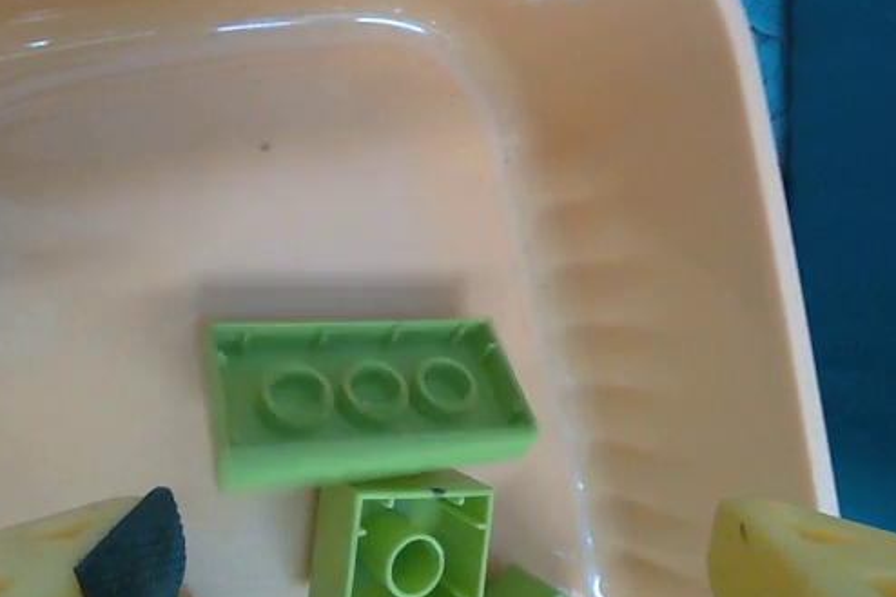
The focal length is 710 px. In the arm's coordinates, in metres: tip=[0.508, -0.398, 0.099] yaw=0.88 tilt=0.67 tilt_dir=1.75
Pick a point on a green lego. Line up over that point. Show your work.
Green lego: at (369, 401)
Spot straight below the gripper: (330, 468)
Offset right in the picture ≈ 0.009 m
Offset up in the picture ≈ 0.011 m
Picture right, in the arm's axes = (cos(yaw), sin(yaw)) = (cos(0.88), sin(0.88)) = (0.637, 0.771)
Picture up, in the arm's axes = (-sin(yaw), cos(yaw)) = (-0.771, 0.637)
Move = offset right · picture right + offset up · picture up = 0.009 · (0.637, 0.771) + 0.011 · (-0.771, 0.637) = (-0.003, 0.014) m
Goal = tip + move = (0.508, -0.398) + (-0.003, 0.014) = (0.505, -0.384) m
Length of the move = √((-0.003)² + 0.014²) = 0.014 m
Already lined up (within 0.02 m)? 0.014 < 0.02, so yes
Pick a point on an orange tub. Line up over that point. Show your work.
Orange tub: at (666, 289)
Spot straight below the gripper: (330, 468)
Offset right in the picture ≈ 0.078 m
Offset up in the picture ≈ 0.034 m
Picture right, in the arm's axes = (cos(yaw), sin(yaw)) = (cos(0.88), sin(0.88)) = (0.637, 0.771)
Picture up, in the arm's axes = (-sin(yaw), cos(yaw)) = (-0.771, 0.637)
Move = offset right · picture right + offset up · picture up = 0.078 · (0.637, 0.771) + 0.034 · (-0.771, 0.637) = (0.023, 0.082) m
Goal = tip + move = (0.508, -0.398) + (0.023, 0.082) = (0.531, -0.316) m
Length of the move = √(0.023² + 0.082²) = 0.085 m
Already lined up (within 0.02 m)? 0.085 ≥ 0.02, so no
